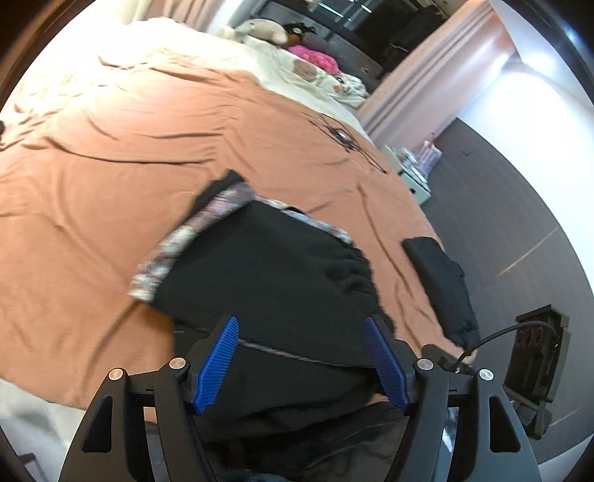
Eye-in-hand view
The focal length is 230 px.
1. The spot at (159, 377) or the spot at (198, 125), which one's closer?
spot at (159, 377)
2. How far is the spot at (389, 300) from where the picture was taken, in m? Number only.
0.379
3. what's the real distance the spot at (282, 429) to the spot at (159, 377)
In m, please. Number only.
0.128
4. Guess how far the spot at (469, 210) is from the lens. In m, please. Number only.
1.213
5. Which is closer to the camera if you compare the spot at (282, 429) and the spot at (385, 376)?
spot at (385, 376)
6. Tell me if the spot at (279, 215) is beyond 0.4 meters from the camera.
No
